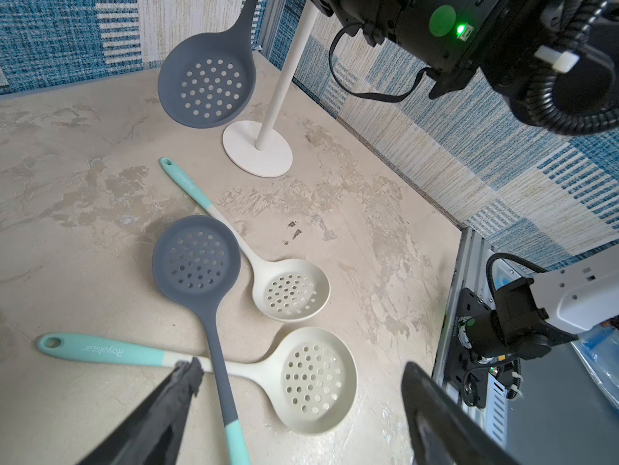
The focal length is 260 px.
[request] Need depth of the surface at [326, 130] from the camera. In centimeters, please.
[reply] The depth is 64 cm.
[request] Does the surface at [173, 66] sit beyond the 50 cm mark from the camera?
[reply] no
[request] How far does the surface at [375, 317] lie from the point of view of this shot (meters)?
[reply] About 0.42 m.
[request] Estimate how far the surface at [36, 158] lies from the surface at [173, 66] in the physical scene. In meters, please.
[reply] Straight line: 0.24 m.
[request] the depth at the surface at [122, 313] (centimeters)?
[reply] 28 cm from the camera.
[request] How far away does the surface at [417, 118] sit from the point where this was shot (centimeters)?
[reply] 63 cm from the camera.
